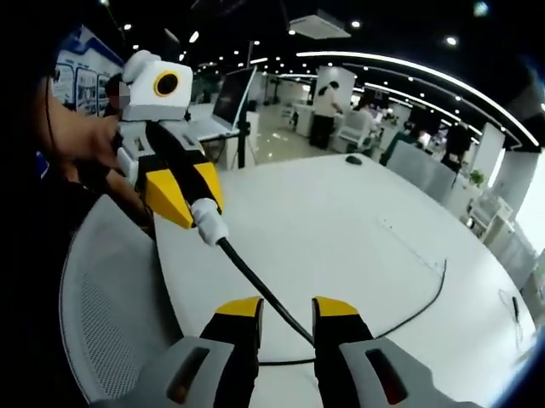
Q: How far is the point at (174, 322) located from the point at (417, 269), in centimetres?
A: 57.3
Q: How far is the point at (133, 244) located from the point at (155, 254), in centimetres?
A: 6.7
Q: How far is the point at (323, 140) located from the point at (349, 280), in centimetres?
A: 361.8
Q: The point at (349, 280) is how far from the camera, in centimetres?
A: 33.6
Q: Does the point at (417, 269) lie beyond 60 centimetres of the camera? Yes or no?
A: No.
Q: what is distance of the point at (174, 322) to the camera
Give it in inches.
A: 9.0
